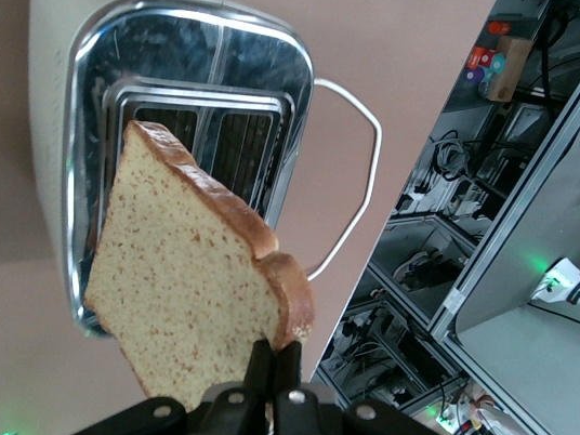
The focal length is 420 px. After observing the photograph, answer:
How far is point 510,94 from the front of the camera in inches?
64.98

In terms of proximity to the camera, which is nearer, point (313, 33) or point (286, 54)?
point (286, 54)

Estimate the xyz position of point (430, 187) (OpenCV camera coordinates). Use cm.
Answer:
(67.3, -14.3, 198.0)

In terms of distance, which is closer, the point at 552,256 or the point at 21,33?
the point at 21,33

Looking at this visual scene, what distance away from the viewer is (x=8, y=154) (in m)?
0.38

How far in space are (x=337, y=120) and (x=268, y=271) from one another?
0.45 metres

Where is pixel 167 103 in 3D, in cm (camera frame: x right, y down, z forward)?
(-7.0, -6.6, 24.2)

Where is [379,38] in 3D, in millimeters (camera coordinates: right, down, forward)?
(112, -224, 516)

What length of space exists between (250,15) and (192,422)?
21.4cm

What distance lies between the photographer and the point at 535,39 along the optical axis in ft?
5.33

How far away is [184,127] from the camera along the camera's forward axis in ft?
0.86

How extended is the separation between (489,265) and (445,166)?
812 mm

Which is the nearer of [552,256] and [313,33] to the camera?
[313,33]

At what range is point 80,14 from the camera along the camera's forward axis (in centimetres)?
22.2

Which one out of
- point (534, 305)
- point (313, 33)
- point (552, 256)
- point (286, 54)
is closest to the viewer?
point (286, 54)

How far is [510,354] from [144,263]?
5.178 feet

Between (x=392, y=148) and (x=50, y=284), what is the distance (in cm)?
49.8

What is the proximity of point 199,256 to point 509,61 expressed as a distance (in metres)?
1.73

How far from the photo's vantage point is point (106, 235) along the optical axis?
0.723ft

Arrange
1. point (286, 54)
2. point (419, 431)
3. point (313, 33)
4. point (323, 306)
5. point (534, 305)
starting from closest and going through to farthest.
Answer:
point (419, 431)
point (286, 54)
point (313, 33)
point (323, 306)
point (534, 305)

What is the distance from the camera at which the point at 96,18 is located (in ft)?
0.69

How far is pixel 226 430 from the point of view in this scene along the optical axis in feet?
0.33

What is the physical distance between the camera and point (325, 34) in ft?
1.56
